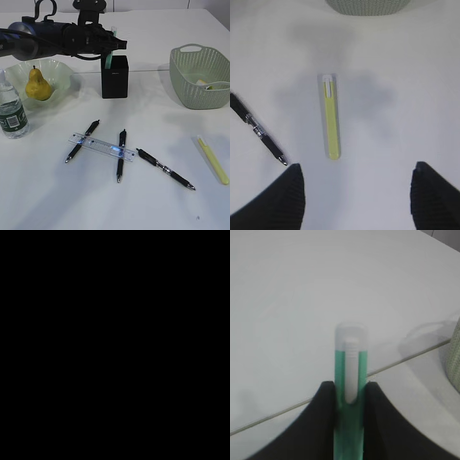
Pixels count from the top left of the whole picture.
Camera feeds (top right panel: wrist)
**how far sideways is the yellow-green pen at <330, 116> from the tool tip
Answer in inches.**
1.3in left

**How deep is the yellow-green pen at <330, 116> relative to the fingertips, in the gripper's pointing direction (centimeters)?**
24.8cm

